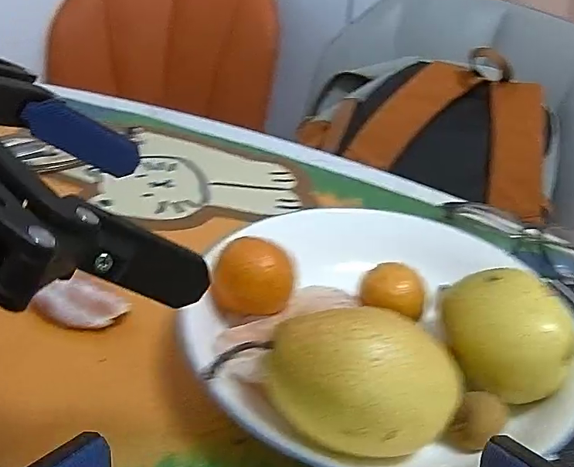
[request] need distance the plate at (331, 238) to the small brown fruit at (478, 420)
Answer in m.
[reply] 0.150 metres
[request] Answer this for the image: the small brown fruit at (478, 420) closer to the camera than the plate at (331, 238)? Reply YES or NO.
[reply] YES
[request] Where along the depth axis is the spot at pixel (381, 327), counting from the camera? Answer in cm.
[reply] 21.4 centimetres
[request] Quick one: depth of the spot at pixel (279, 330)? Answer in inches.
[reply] 8.9 inches
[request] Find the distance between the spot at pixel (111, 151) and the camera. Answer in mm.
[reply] 225 millimetres
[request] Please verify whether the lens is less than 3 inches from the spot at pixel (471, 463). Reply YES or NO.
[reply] NO
